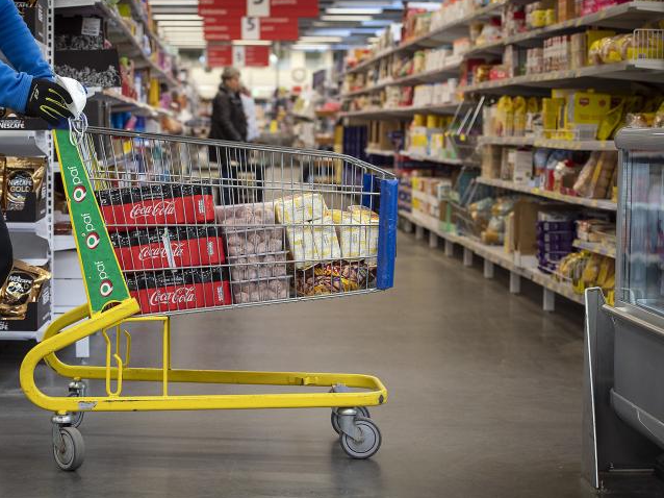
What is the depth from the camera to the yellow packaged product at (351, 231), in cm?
309.4
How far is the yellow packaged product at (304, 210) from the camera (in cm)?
306.4
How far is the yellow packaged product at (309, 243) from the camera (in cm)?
306.1
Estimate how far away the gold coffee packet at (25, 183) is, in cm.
418.0
